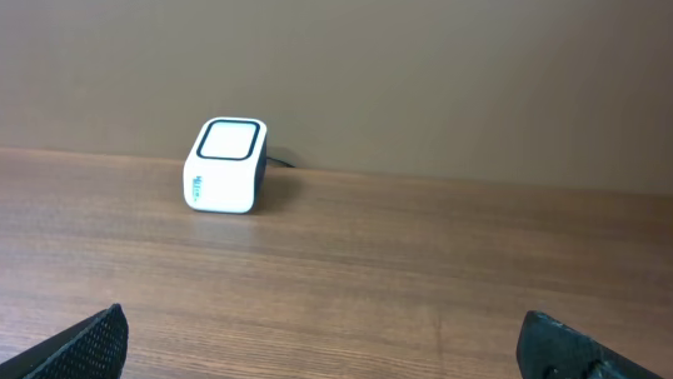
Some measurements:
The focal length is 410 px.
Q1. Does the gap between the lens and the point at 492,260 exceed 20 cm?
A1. yes

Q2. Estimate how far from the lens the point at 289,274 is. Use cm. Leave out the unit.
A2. 40.7

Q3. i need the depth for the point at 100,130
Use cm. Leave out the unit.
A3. 63.7

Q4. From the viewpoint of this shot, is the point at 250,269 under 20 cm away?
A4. no

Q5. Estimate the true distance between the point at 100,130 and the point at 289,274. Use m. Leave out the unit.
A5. 0.443

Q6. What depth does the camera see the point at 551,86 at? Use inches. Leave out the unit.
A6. 21.8

